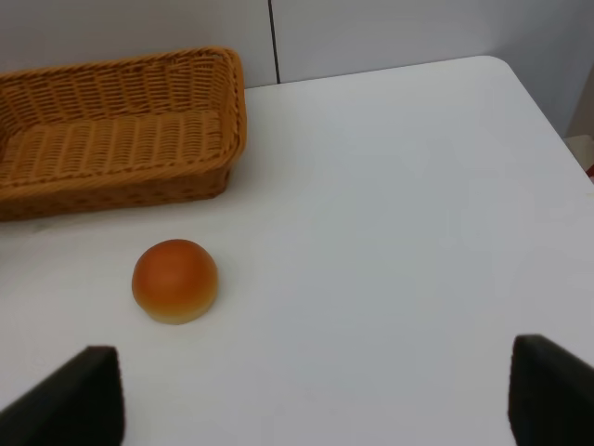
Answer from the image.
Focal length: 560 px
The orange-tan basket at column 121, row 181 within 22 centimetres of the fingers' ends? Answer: no
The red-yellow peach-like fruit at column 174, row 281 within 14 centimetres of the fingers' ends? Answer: no
